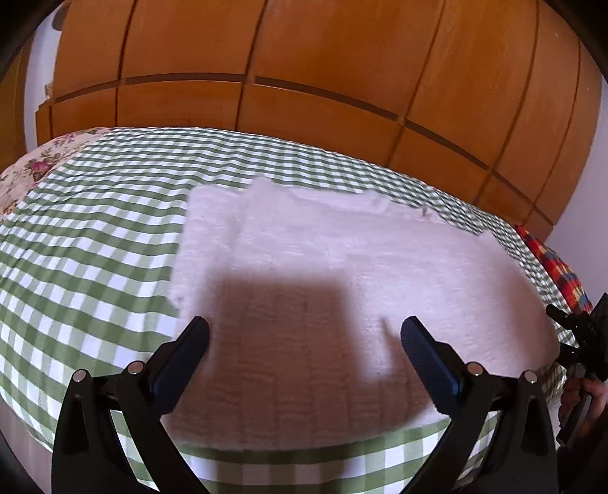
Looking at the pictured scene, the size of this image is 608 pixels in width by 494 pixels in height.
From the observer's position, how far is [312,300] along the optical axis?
14.4 cm

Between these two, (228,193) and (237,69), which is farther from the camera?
(237,69)

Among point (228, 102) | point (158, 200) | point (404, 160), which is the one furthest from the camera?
point (404, 160)

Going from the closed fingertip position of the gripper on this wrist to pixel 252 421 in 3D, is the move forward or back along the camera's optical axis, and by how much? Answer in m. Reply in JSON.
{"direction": "back", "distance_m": 0.043}

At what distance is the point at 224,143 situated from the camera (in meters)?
0.39

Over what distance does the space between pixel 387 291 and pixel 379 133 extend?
496mm

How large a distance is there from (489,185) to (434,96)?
0.38m

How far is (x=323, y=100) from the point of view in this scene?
454 mm

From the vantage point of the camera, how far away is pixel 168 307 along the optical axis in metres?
0.14

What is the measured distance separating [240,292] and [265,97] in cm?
49.3

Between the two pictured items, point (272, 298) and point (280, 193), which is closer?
point (272, 298)

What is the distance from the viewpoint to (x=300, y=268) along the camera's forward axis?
161 mm

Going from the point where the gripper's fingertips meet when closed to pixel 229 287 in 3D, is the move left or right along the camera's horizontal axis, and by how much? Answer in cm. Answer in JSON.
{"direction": "left", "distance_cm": 4.4}

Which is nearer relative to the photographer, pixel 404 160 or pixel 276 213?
pixel 276 213

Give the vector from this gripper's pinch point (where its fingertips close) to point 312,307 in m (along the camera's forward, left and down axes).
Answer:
(0.010, -0.007, -0.003)

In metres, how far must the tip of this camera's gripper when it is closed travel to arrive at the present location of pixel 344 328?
0.03

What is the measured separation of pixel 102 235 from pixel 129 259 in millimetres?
48

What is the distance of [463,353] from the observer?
0.13 metres

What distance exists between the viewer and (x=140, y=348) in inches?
4.43

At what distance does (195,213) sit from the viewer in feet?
0.63

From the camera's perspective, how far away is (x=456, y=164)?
0.55 m

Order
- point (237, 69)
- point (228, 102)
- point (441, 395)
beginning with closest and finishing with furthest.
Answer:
point (441, 395) < point (237, 69) < point (228, 102)

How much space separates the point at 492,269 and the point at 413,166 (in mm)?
436

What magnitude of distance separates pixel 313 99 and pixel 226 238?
0.45 meters

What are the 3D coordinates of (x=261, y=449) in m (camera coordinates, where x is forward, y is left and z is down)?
(0.080, 0.019, 0.090)

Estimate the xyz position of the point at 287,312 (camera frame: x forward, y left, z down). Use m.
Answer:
(0.135, 0.009, 0.033)

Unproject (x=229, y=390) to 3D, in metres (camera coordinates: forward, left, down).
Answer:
(0.096, 0.035, 0.065)
